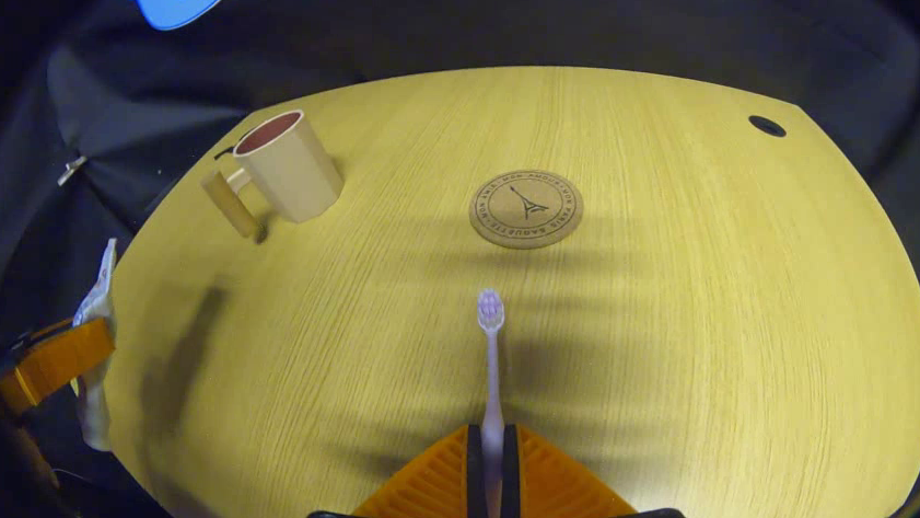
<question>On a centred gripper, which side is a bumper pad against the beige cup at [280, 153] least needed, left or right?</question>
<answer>right</answer>
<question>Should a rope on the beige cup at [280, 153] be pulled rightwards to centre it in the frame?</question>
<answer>yes</answer>
